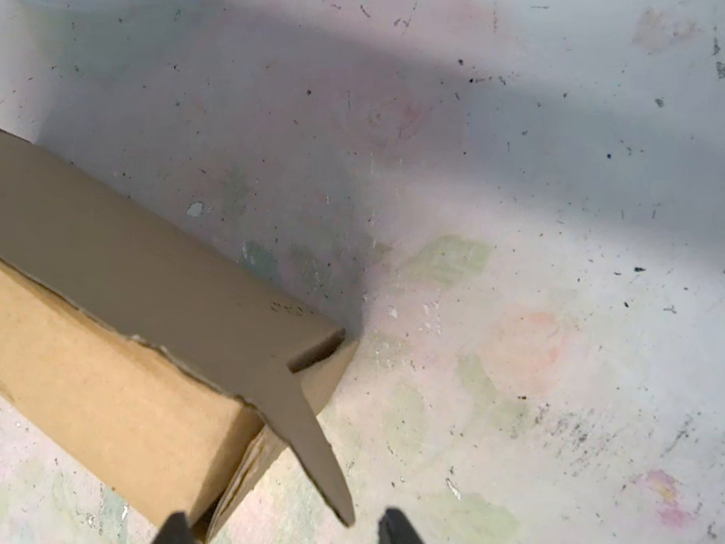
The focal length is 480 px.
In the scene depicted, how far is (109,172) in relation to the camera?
0.326 metres

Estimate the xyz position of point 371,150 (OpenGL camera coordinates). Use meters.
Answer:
(0.004, 0.072, -0.311)

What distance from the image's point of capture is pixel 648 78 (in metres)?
0.301

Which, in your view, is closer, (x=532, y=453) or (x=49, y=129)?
(x=532, y=453)

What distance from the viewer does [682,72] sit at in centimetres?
30.0

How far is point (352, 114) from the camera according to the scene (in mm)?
314

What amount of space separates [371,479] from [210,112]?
24.9cm

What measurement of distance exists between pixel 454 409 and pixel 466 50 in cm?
20.4

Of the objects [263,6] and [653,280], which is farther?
[263,6]

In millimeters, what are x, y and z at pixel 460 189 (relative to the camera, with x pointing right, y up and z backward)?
(56, 47, -305)

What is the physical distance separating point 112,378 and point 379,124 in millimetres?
238

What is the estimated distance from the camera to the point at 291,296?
0.984 ft

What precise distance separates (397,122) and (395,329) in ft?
0.399

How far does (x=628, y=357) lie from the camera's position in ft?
0.954

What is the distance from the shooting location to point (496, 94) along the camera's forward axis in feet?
1.009

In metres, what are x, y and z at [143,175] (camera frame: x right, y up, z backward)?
(-0.159, 0.065, -0.323)

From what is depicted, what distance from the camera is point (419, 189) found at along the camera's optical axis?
306 mm

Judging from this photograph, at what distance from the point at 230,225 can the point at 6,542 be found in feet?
0.903

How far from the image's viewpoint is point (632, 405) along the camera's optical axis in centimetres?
28.9

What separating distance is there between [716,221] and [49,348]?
1.067 feet

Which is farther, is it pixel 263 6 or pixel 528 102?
pixel 263 6
